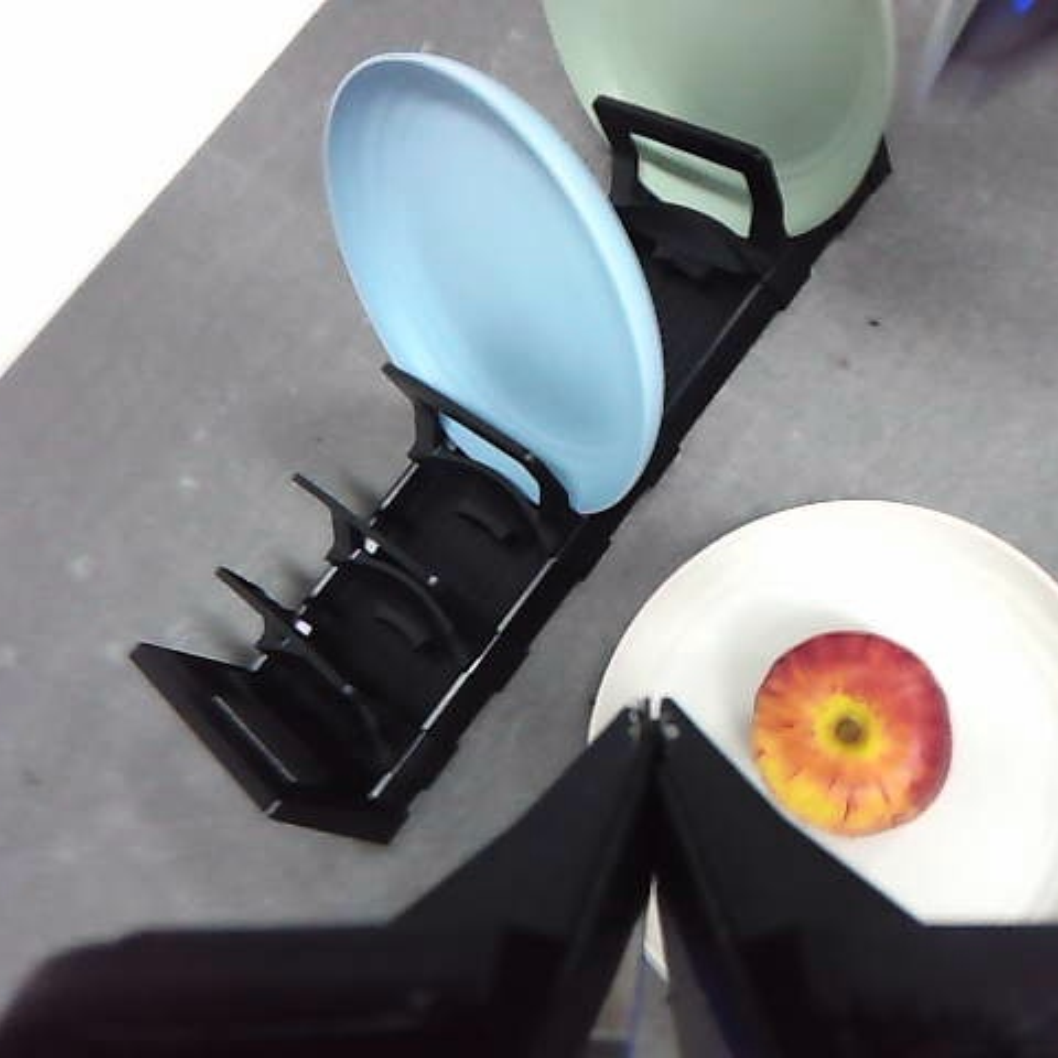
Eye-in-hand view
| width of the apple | 6.5 centimetres |
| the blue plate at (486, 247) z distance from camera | 44.0 centimetres |
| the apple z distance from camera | 33.1 centimetres |
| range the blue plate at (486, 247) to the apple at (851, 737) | 26.1 centimetres |
